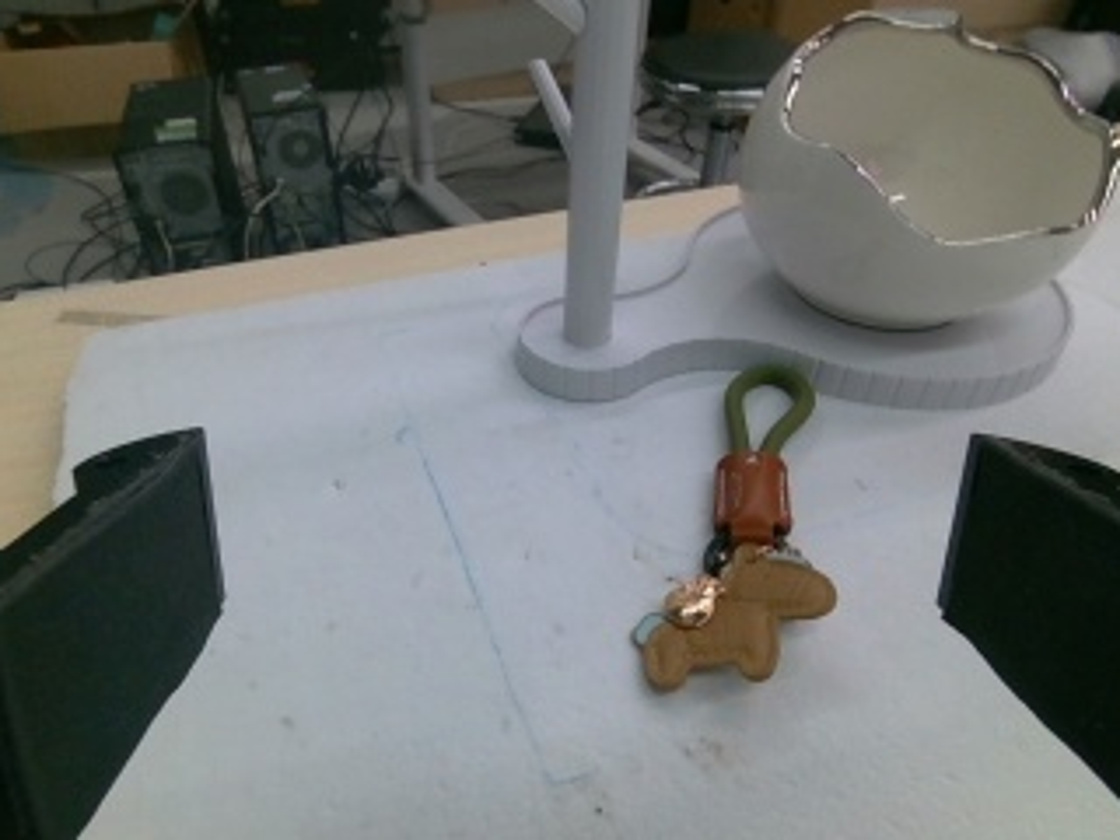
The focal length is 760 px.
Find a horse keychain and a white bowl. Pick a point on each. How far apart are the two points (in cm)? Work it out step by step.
Horse keychain: at (757, 586), depth: about 22.0 cm
White bowl: at (929, 162), depth: about 33.9 cm
Offset across the image: about 20.2 cm
Depth offset = 33.9 - 22.0 = 11.9 cm
Total distance = sqrt(offset across the image^2 + depth offset^2) = sqrt(20.2^2 + 11.9^2) = 23.4 cm
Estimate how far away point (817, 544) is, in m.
0.250
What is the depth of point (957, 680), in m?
0.212
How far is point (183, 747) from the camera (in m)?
0.200
